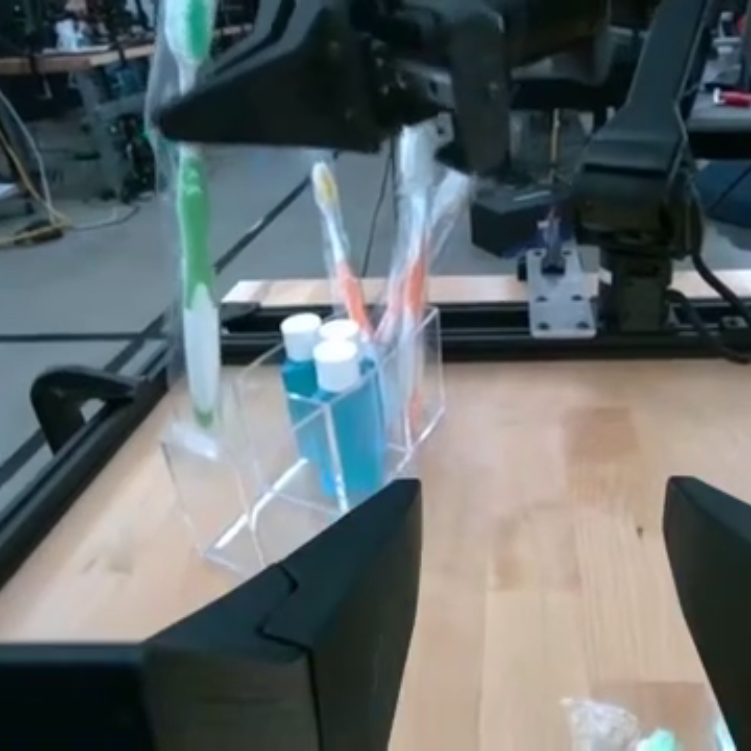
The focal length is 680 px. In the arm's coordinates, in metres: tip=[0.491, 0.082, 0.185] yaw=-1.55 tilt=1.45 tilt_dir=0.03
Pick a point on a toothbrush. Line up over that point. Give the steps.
Toothbrush: pixel (195, 34)
Where the gripper would land: below the picture
Gap right in the picture ≈ -0.105 m
Gap up in the picture ≈ 0.179 m
Picture right, in the arm's axes = (cos(yaw), sin(yaw)) = (cos(-1.55), sin(-1.55)) = (0.021, -1.000)
Picture up, in the arm's axes = (-sin(yaw), cos(yaw)) = (1.000, 0.021)
Move = gap right * picture right + gap up * picture up = -0.105 * (0.021, -1.000) + 0.179 * (1.000, 0.021) = (0.177, 0.109) m
New position = tip + move = (0.491, 0.082) + (0.177, 0.109) = (0.668, 0.191) m
Distance to move = sqrt(0.177^2 + 0.109^2) = 0.208 m
Already lined up (within 0.02 m)? 0.208 >= 0.02, so no
